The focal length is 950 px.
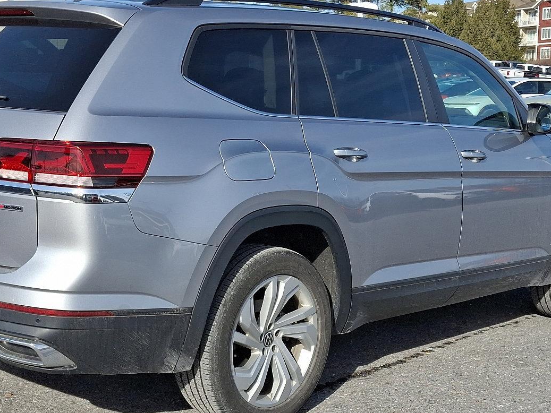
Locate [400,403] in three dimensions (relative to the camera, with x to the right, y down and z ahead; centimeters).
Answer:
(59, 93, 451)

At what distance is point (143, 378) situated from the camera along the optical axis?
186 inches

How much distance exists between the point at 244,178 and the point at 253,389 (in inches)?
36.6

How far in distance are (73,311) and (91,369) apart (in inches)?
11.0

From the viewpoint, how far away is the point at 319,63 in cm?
443

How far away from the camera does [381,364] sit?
16.9 ft

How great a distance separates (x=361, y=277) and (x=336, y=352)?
104 cm

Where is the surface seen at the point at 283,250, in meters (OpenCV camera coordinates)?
(0.03, 0.19, 4.04)

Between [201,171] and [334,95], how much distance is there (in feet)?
3.43

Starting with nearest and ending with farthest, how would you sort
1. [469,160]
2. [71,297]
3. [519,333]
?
[71,297], [469,160], [519,333]

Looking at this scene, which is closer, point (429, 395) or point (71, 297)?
point (71, 297)

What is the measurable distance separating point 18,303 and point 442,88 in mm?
2665

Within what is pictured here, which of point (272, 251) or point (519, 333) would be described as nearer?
point (272, 251)

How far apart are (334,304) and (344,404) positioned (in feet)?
1.60

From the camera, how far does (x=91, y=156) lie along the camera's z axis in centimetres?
335

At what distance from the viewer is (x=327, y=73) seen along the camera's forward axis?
175 inches

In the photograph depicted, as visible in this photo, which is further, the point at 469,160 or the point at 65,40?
the point at 469,160

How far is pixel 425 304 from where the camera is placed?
4.88 m

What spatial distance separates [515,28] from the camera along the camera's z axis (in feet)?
202

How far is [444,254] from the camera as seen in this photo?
4.89 meters

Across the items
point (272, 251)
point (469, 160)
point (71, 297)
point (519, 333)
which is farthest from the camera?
point (519, 333)

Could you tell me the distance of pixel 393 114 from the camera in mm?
4702

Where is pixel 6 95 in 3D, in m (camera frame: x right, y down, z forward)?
(-1.04, -0.43, 3.63)
